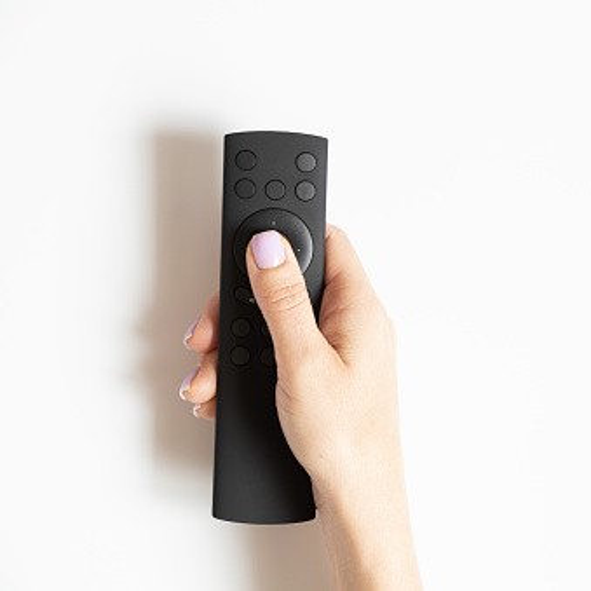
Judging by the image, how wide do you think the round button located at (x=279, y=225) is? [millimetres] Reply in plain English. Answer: To grasp the round button located at (x=279, y=225), the gripper must open about 32 millimetres.
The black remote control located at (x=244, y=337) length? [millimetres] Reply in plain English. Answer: The longest measurement of the black remote control located at (x=244, y=337) is around 164 millimetres.
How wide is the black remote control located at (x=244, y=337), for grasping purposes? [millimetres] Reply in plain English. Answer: Width-wise, the black remote control located at (x=244, y=337) comes in at 41 millimetres.
